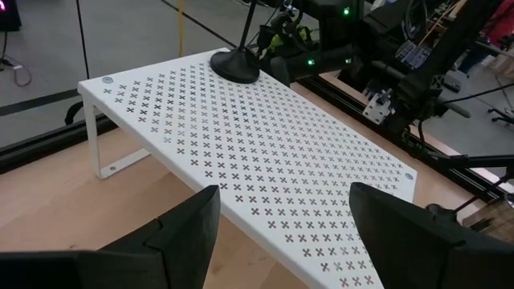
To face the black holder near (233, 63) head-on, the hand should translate 1.7 inches to the left and 1.7 inches up.
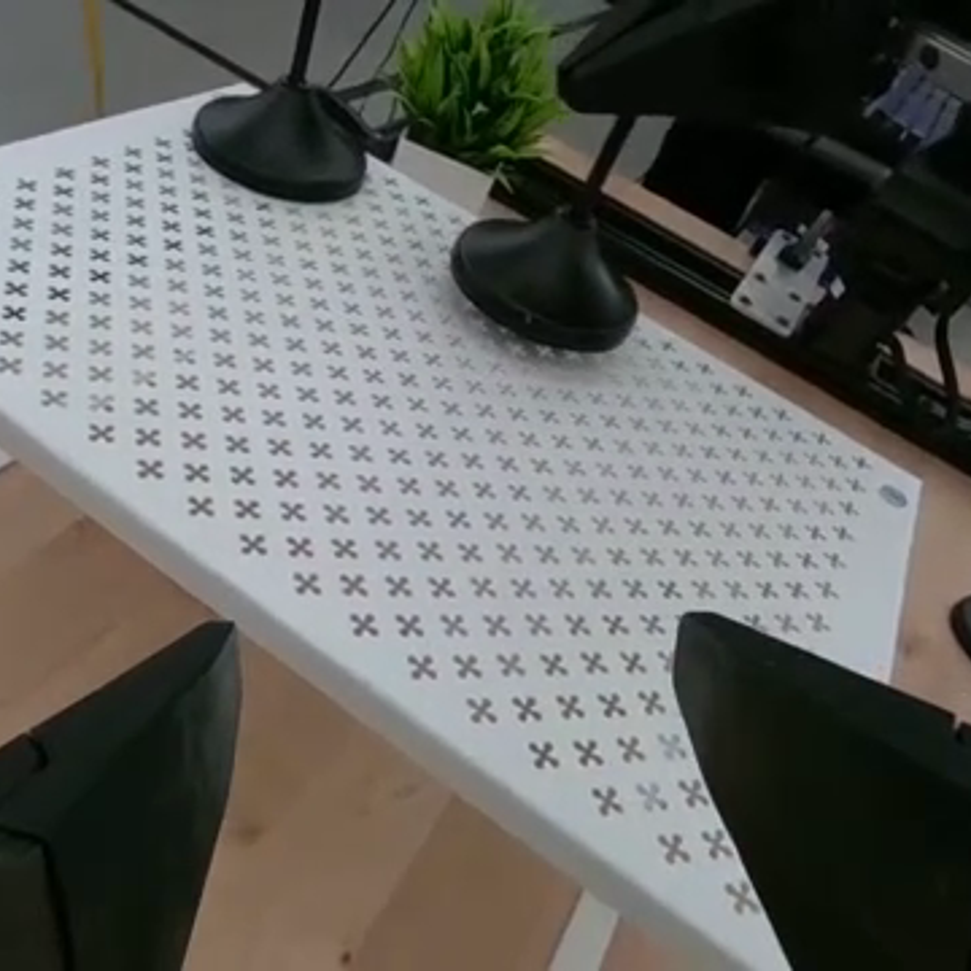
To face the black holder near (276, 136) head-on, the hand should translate 1.8 inches to the left and 2.8 inches up.
